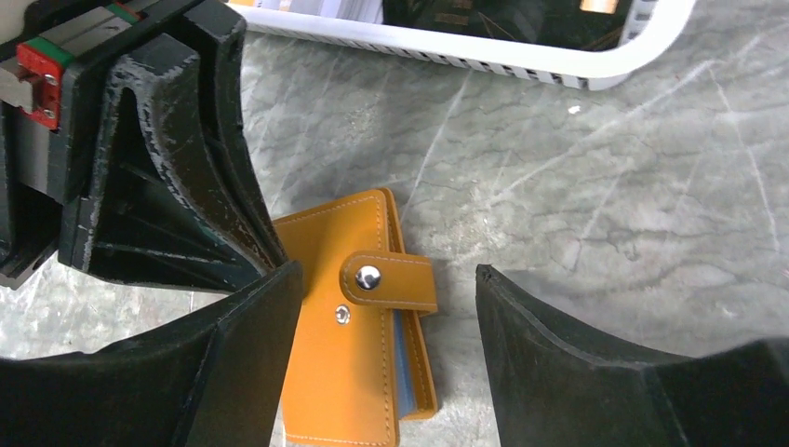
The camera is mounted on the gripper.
Relative to my fingers, the white slotted basket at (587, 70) is on my right.
The arm's lateral step to align the jaws with the small orange folding leather-like wallet is 1 cm left.
From the viewpoint of this photo, the white slotted basket is 12 cm away.
